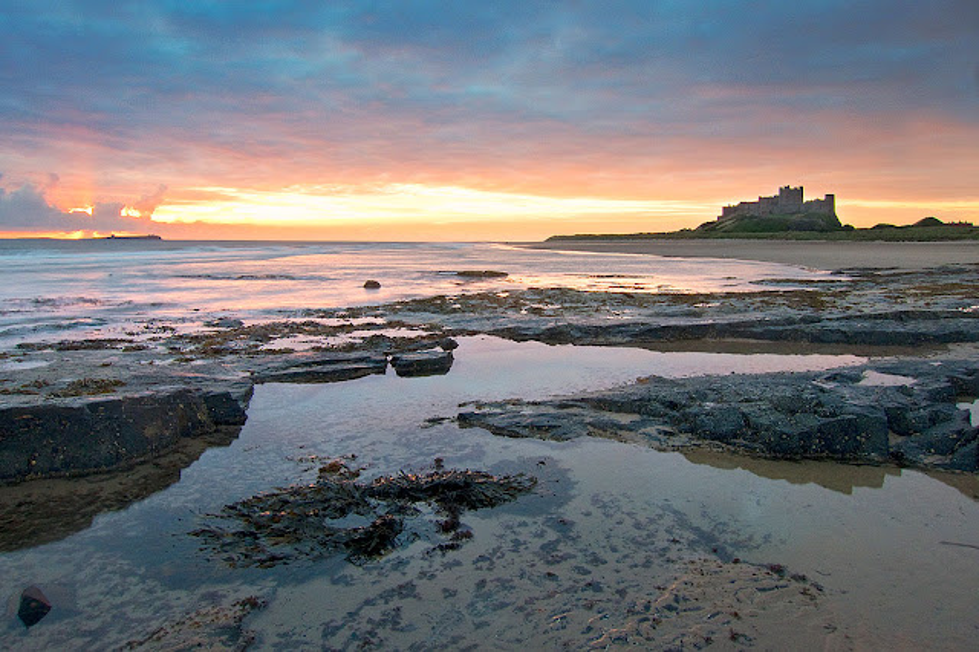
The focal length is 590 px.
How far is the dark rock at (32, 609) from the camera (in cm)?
312.1
